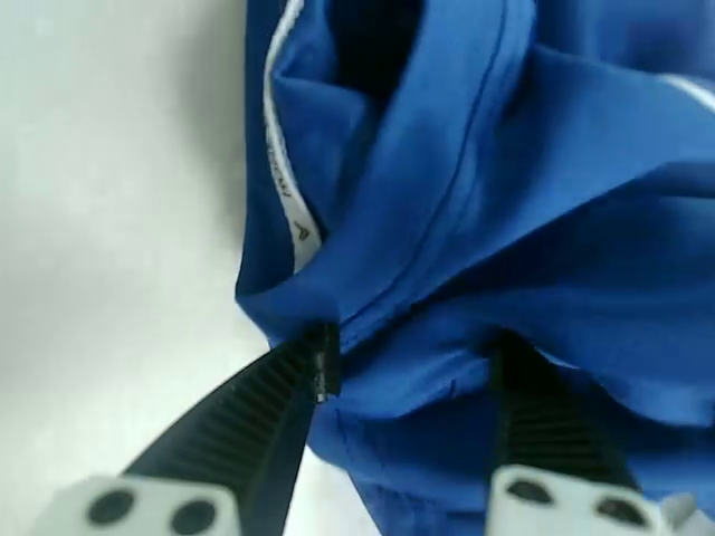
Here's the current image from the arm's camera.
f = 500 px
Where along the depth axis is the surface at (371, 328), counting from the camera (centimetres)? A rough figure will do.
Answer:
13 centimetres
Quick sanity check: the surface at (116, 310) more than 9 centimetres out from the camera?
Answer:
yes
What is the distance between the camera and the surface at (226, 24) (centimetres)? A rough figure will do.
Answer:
13 centimetres
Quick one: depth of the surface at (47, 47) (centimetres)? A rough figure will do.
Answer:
12 centimetres
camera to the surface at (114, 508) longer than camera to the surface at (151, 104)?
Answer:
no
